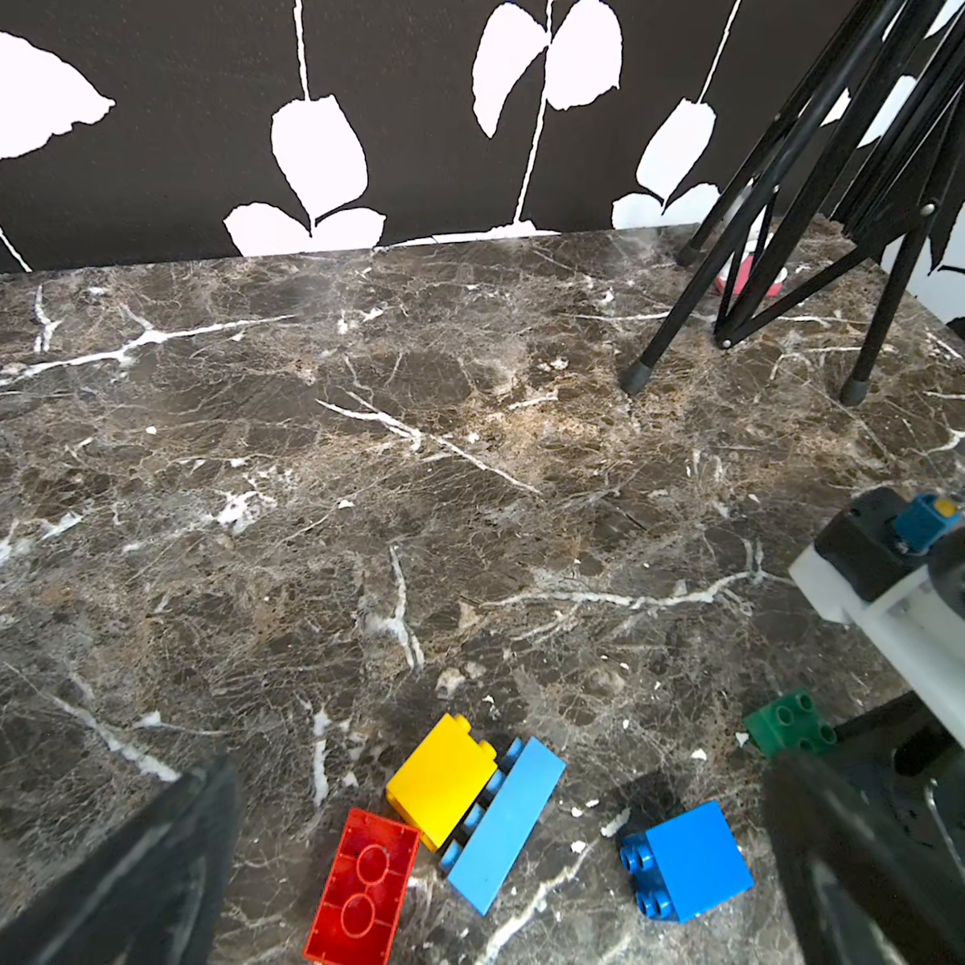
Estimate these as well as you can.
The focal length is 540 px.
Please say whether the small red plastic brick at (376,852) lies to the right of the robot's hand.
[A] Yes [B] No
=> B
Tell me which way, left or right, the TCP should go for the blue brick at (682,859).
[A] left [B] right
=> B
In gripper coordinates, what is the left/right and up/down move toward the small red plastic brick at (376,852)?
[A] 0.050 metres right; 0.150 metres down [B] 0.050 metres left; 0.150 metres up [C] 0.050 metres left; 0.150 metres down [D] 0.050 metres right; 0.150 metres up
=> C
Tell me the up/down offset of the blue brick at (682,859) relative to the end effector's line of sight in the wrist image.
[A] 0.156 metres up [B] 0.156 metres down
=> B
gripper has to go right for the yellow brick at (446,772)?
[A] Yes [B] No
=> B
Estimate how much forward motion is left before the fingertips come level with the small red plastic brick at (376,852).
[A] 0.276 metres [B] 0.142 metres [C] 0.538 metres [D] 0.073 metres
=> D
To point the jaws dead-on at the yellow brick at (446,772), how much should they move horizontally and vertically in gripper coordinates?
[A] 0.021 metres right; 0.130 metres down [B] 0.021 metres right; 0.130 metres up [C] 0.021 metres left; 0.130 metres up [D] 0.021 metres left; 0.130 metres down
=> D
